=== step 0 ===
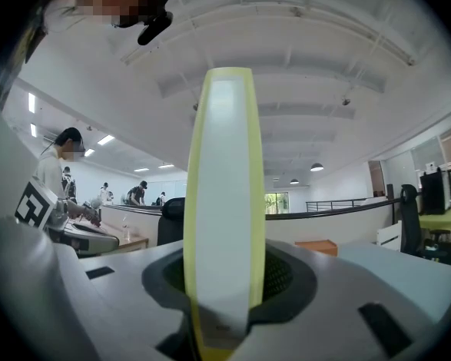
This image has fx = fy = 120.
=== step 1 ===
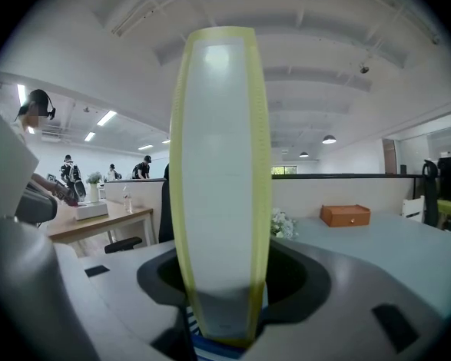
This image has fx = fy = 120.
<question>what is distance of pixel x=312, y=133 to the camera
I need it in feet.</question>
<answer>14.3</answer>
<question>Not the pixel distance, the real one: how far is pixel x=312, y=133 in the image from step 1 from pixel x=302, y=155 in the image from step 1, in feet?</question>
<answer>3.8</answer>
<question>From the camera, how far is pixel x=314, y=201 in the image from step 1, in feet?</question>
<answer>1.8</answer>
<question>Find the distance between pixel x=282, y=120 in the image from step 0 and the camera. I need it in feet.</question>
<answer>10.4</answer>
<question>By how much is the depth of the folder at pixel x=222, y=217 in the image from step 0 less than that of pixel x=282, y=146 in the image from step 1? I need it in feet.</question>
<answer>17.1</answer>
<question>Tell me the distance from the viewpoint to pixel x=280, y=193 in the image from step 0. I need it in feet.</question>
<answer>18.7</answer>
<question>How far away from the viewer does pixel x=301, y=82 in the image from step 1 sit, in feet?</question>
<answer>7.3</answer>
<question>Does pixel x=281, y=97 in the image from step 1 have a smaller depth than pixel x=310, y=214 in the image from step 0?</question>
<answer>Nope</answer>
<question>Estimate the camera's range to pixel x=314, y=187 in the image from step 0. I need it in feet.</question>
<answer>16.9</answer>
